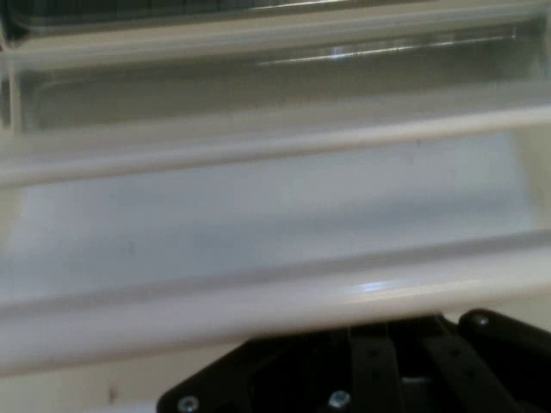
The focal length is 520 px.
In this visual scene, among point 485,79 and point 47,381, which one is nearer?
point 47,381

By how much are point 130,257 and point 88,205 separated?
51mm

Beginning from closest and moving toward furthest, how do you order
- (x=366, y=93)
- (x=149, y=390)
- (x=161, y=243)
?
(x=149, y=390)
(x=161, y=243)
(x=366, y=93)

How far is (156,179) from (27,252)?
0.093 meters

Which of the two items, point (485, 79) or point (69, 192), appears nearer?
point (69, 192)

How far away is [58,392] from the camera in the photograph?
0.280 meters

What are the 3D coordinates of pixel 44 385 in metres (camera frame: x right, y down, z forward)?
(-0.124, 0.097, 0.282)

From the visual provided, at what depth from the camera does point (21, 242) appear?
1.113ft

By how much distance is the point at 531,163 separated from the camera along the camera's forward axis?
36.3 cm

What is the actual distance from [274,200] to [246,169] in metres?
0.030

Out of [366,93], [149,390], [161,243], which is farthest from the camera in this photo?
[366,93]

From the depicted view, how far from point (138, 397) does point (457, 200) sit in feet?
0.756

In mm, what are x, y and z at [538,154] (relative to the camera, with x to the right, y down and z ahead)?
(183, -36, 367)

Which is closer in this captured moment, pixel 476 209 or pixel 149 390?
pixel 149 390

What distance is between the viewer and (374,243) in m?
0.329

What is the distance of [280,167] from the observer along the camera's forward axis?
1.176ft

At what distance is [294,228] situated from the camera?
1.098 feet

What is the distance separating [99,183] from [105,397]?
14.0 centimetres

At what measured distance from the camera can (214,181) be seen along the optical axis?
1.157 ft

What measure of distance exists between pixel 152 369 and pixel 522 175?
26.9cm

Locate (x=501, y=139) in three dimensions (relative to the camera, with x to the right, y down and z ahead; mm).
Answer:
(161, -47, 374)

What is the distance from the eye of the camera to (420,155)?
366 millimetres

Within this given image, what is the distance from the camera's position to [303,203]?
344mm
